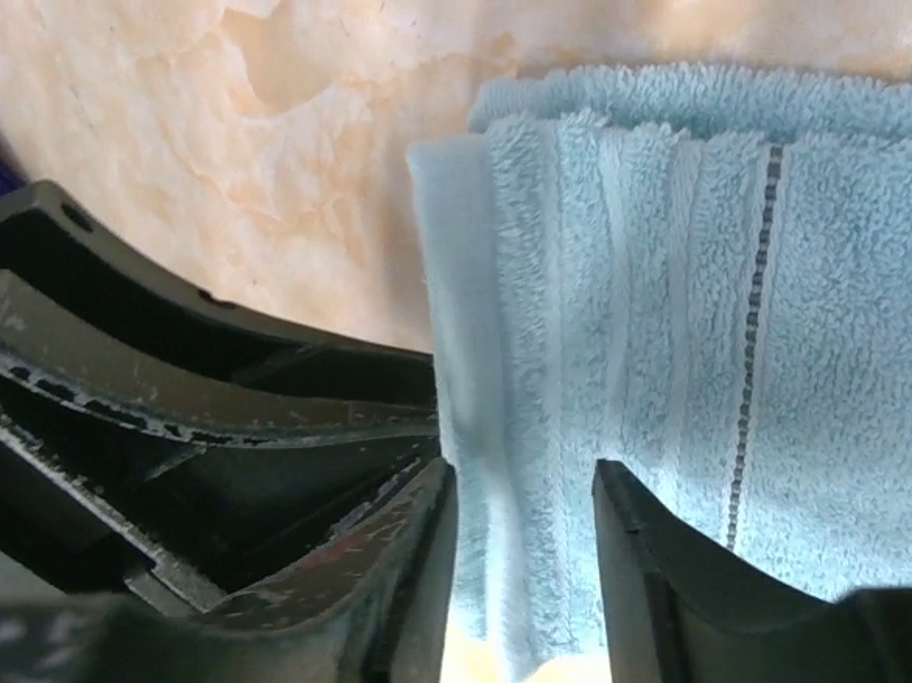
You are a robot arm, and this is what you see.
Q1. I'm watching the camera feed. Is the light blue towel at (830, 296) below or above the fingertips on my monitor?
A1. above

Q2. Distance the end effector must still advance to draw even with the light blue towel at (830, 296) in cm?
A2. 1.1

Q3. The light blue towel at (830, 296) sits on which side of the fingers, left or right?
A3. right

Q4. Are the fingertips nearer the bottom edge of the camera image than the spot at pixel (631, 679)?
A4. no

